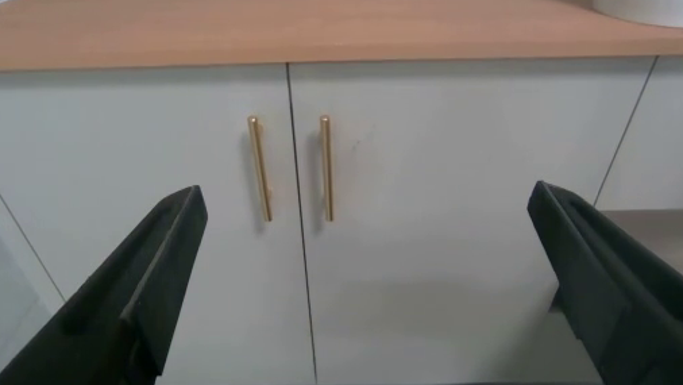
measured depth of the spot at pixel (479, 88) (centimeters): 46.2
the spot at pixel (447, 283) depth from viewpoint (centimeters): 64.9
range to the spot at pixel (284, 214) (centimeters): 55.9
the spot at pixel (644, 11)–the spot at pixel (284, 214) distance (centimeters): 44.8
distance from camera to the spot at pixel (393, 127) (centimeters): 48.8
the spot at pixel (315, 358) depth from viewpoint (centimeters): 76.8
